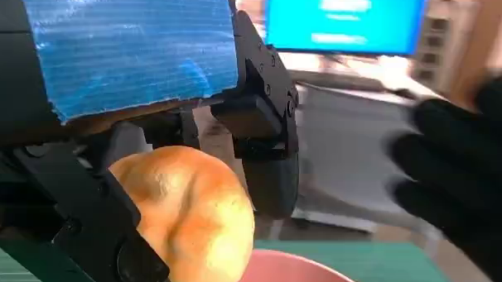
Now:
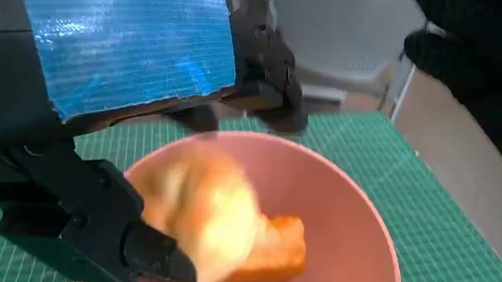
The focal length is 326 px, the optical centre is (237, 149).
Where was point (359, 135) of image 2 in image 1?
[390, 264]
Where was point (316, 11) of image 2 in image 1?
[341, 146]
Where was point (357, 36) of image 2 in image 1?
[383, 169]
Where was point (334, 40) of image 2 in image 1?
[360, 171]
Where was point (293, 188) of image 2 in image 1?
out of view
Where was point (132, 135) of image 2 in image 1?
hidden
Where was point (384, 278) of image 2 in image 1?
out of view
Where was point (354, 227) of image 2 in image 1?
out of view
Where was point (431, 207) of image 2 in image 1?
out of view
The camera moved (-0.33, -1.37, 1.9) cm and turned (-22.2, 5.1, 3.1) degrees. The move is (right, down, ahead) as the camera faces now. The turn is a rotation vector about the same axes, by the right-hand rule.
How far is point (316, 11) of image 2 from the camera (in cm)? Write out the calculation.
Match in image 1: (341, 146)
Lens distortion: small
Without the rotation = (341, 146) rotated by (22.2, -5.1, -3.1) degrees = (313, 9)
Shift in x = 313 − 316 = -3 px, too small to triangulate
Depth ≈ 88.6 cm
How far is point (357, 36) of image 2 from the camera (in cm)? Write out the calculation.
Match in image 1: (383, 169)
Lens distortion: small
Without the rotation = (383, 169) rotated by (22.2, -5.1, -3.1) degrees = (354, 33)
Shift in x = 354 − 357 = -3 px, too small to triangulate
Depth ≈ 92.6 cm
